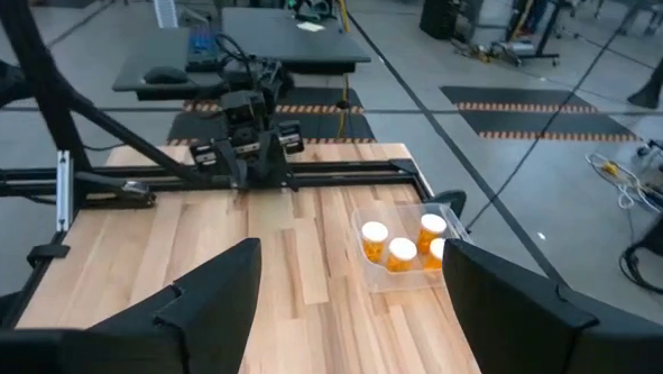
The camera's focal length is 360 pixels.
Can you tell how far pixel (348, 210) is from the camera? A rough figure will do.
It's roughly 0.8 m from the lens.
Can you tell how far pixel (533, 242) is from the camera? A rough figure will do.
It's roughly 2.0 m from the lens.
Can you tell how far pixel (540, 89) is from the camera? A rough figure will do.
It's roughly 4.0 m from the lens.
